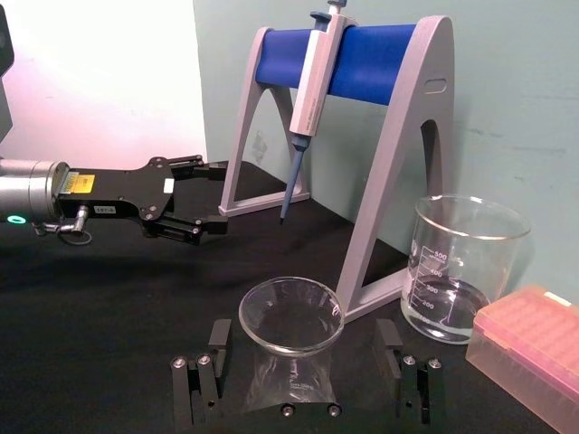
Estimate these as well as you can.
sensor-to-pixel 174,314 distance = 36.1 centimetres
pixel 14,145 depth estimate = 88.1 centimetres
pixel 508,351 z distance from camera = 27.5 centimetres
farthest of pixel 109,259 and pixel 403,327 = pixel 109,259
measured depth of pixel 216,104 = 94.2 centimetres
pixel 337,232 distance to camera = 53.0 centimetres
